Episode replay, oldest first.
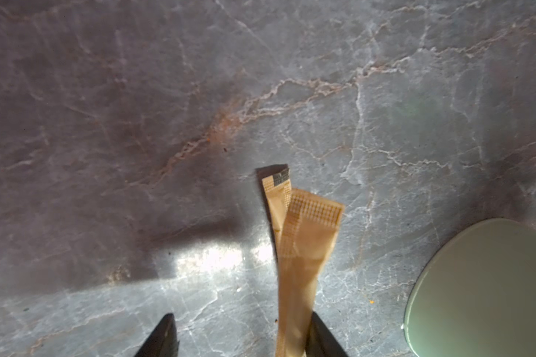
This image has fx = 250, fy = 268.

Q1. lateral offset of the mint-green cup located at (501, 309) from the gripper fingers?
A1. Right: 0.125 metres

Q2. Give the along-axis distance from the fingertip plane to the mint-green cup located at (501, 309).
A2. 0.018 metres

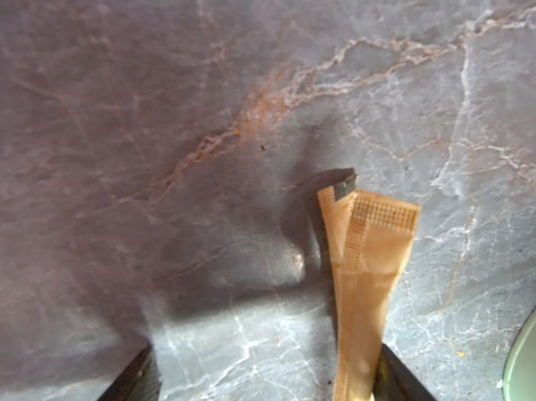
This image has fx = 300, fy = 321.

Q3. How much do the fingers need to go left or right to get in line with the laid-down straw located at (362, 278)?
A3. Right: 0.028 metres

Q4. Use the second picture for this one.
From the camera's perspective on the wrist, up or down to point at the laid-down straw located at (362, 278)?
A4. Up

